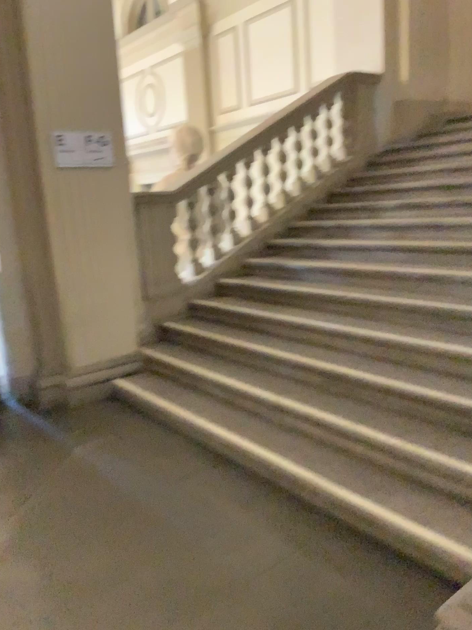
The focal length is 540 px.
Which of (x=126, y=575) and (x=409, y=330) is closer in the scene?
(x=126, y=575)

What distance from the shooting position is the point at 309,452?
2.74 meters

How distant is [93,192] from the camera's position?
3.92 m

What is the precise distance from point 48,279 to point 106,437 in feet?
4.22

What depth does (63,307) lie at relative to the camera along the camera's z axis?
3.94 meters

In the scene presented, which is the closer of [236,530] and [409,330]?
[236,530]

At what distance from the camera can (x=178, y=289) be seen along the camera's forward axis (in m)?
4.81

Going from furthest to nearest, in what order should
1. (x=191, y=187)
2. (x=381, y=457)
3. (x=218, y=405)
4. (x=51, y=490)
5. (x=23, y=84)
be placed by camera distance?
(x=191, y=187)
(x=23, y=84)
(x=218, y=405)
(x=51, y=490)
(x=381, y=457)

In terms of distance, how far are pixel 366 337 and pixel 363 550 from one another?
4.82ft

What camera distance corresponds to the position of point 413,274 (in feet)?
12.0

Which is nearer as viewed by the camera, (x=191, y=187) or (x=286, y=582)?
(x=286, y=582)

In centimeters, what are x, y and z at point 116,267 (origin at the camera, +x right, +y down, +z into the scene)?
(-92, -36, 411)

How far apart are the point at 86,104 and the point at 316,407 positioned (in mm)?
2649

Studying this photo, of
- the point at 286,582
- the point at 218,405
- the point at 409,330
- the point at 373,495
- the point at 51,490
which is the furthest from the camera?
the point at 218,405

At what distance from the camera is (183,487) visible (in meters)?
2.71

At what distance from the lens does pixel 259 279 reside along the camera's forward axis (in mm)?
4721

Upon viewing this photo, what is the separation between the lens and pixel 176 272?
15.9 feet

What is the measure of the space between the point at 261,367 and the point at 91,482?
1.30 m

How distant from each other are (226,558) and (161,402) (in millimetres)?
1522

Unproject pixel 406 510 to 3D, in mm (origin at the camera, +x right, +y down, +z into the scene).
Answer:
(691, 791, 2177)

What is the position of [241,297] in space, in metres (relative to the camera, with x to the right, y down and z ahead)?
(0.05, -0.15, 4.59)

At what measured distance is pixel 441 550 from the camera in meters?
1.93

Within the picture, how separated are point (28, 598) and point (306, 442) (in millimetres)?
1470
